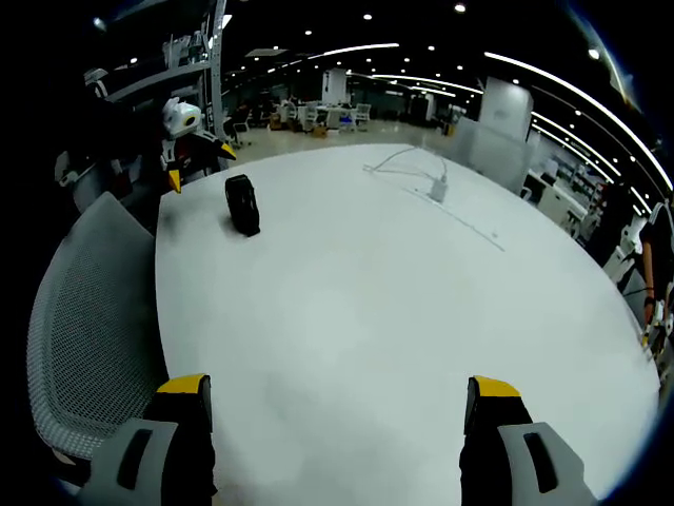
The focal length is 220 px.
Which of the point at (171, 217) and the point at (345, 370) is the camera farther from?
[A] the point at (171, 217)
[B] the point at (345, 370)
A
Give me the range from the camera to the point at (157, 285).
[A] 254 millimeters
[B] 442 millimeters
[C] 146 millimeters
A
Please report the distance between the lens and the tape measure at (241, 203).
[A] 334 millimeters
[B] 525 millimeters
A
